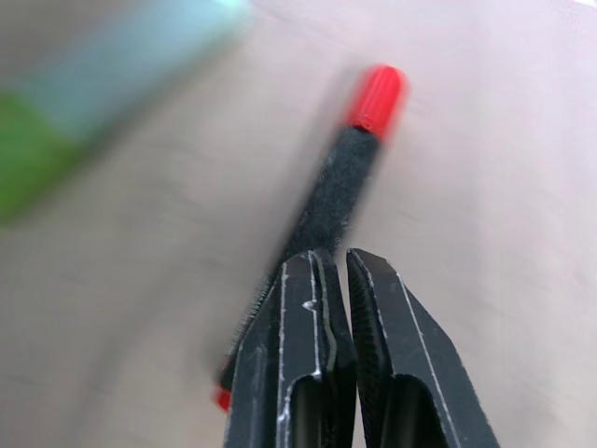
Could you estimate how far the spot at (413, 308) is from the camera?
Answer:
About 6.8 centimeters from the camera.
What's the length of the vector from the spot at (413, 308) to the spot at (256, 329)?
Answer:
That's roughly 2.9 centimeters.
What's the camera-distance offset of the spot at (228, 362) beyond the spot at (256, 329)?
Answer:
Approximately 3.3 centimeters.
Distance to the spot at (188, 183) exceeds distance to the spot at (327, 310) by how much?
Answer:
Looks like 4.4 centimeters.
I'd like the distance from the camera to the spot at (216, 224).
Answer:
The camera is 11.2 centimeters from the spot at (216, 224).
